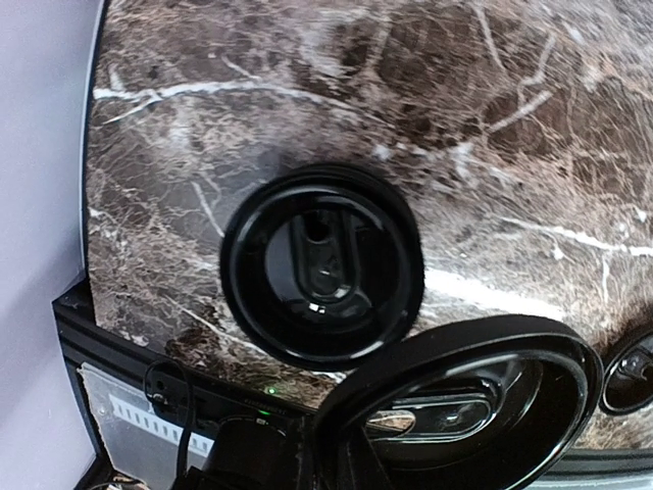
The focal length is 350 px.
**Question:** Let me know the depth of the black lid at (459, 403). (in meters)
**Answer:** The depth is 0.102 m.

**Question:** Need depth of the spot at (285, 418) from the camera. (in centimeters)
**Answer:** Somewhere near 25.0 cm.

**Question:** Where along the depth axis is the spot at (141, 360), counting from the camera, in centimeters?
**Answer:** Around 26.4 cm.

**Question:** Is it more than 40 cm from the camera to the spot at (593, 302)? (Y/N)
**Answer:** N

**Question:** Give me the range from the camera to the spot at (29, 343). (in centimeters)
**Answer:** Its depth is about 23.8 cm.

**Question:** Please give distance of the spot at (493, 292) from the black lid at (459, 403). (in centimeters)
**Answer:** Close to 11.3 cm.

